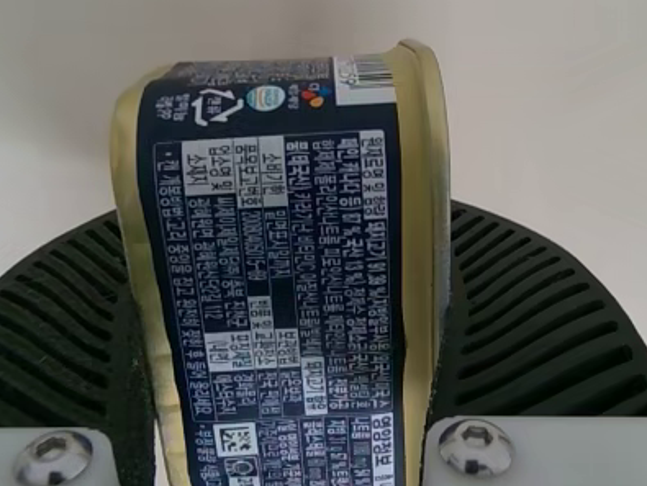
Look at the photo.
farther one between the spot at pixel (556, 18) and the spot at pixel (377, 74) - The spot at pixel (556, 18)
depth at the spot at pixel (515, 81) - 18.0 cm
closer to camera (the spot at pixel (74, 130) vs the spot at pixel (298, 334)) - The spot at pixel (298, 334)
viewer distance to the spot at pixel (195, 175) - 8.9 cm
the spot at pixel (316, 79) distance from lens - 9.1 cm
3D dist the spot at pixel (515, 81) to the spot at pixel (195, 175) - 12.2 cm
